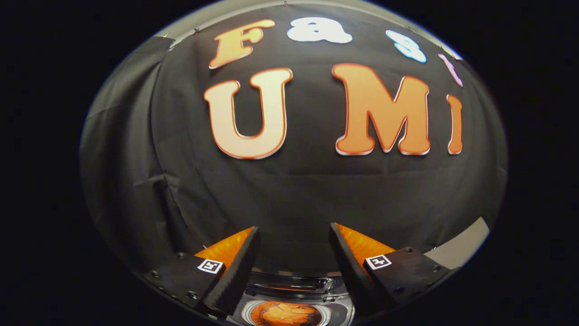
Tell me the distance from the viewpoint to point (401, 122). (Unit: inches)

approx. 13.7in

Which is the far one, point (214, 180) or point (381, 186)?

point (214, 180)

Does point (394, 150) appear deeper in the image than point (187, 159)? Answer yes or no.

no

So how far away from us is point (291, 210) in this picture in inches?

approx. 19.7in

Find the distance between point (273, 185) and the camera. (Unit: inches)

approx. 18.9in

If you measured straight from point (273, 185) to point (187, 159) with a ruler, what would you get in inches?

approx. 16.9in

